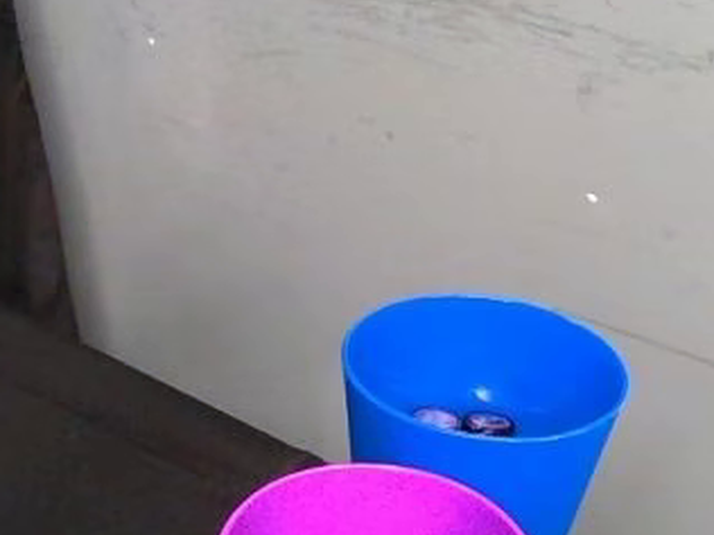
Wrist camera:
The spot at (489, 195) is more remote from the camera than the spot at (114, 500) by 24 cm.
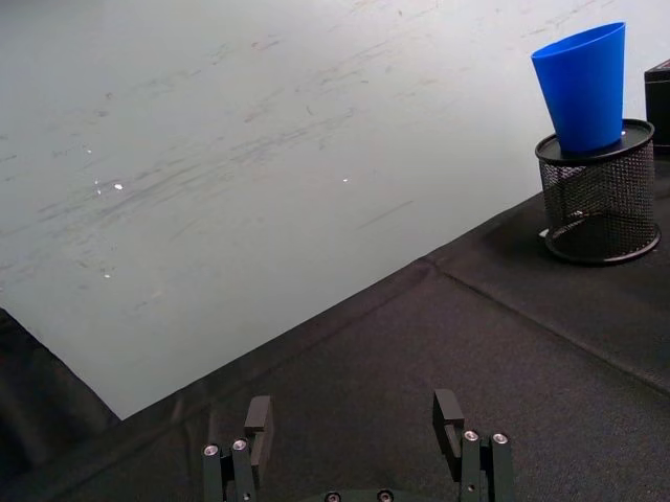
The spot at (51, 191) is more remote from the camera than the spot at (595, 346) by 30 cm.
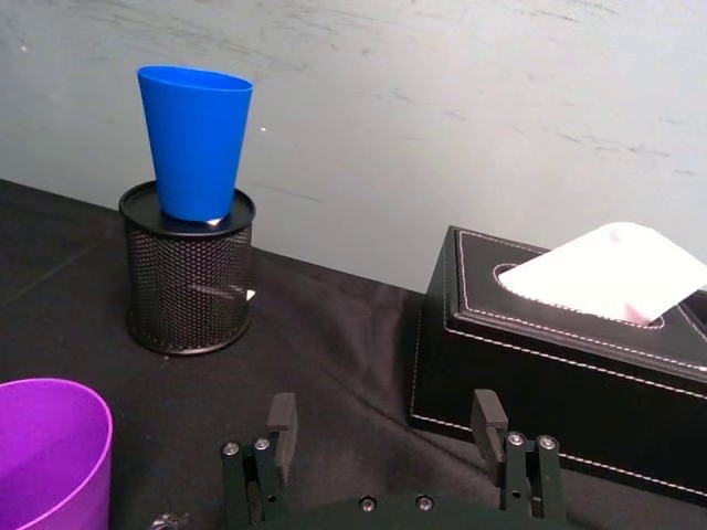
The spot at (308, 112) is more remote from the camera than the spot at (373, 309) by 24 cm.
